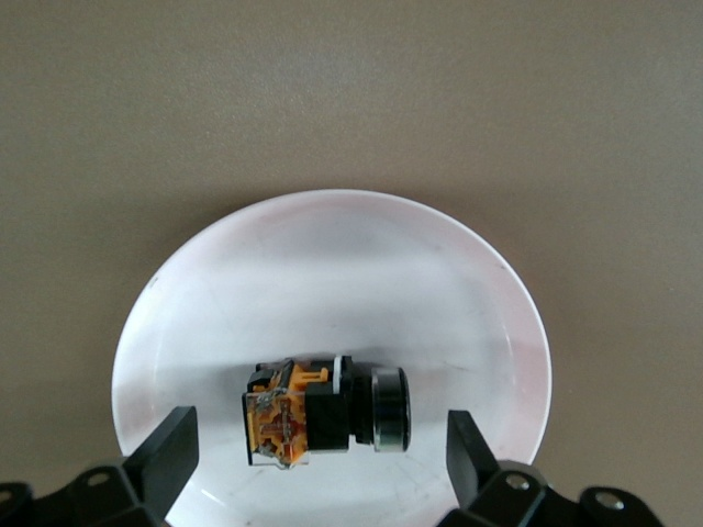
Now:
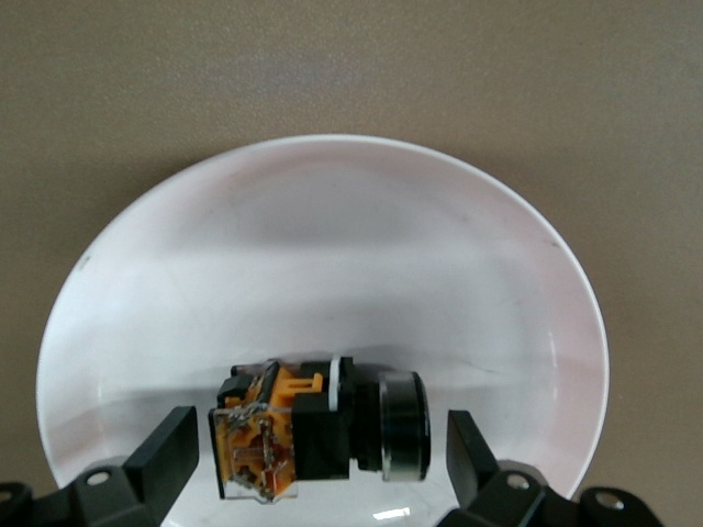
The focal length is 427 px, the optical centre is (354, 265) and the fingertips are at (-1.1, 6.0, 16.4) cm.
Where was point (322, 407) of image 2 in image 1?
[328, 391]
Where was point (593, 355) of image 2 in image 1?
[539, 356]
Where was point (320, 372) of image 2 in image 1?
[326, 367]
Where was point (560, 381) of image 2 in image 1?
[516, 377]
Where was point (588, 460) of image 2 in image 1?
[537, 439]
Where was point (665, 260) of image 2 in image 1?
[596, 279]
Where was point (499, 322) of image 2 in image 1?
[466, 328]
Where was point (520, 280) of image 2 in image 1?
[481, 296]
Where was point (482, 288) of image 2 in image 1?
[452, 301]
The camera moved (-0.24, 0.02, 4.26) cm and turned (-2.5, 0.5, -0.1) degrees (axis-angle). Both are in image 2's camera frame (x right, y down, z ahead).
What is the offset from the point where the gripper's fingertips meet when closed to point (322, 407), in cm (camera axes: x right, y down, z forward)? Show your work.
Match in image 1: (328, 391)
Lens distortion: small
With the camera's turn undone = (328, 391) rotated by (2.5, -0.5, 0.1) degrees = (324, 371)
Parallax in y = 371 - 407 = -36 px
Pixels from centre = 371 - 265 = 106 px
Depth = (focal length * move down - pixels from centre * move ahead) / parallax = (427 * 0.02 - 106 * 4.26) / (-36) = (8.54 - 451.56) / (-36) = -443.02 / (-36) = 12.3 cm
Right of the camera = (x - centre x) * depth / focal length = (322 - 354) * 12.3 / 427 = -0.9 cm
Down from the camera = (y - centre y) * depth / focal length = (407 - 265) * 12.3 / 427 = 4.1 cm
From the fingertips = (right, down, depth) - fingertips = (-0.9, 4.1, 12.3) - (-1.1, 6.0, 16.4) = (0.2, -1.9, -4.1) cm
Is that point where the fingertips would close? no
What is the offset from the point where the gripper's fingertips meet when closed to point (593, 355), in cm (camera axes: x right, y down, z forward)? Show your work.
Match in image 1: (539, 356)
Lens distortion: small
With the camera's turn undone = (539, 356) rotated by (2.5, -0.5, 0.1) degrees = (533, 337)
Parallax in x = 533 - 593 = -60 px
Pixels from centre = 533 - 354 = 179 px
Depth = (focal length * move right - pixels from centre * move ahead) / parallax = (427 * (-0.24) - 179 * 4.26) / (-60) = (-102.48 - 762.54) / (-60) = -865.02 / (-60) = 14.4 cm
Right of the camera ~ 8.2 cm
Down from the camera ~ 3.1 cm
From the fingertips = (right, down, depth) - fingertips = (8.2, 3.1, 14.4) - (-1.1, 6.0, 16.4) = (9.3, -2.9, -2.0) cm
Is that point where the fingertips would close? no
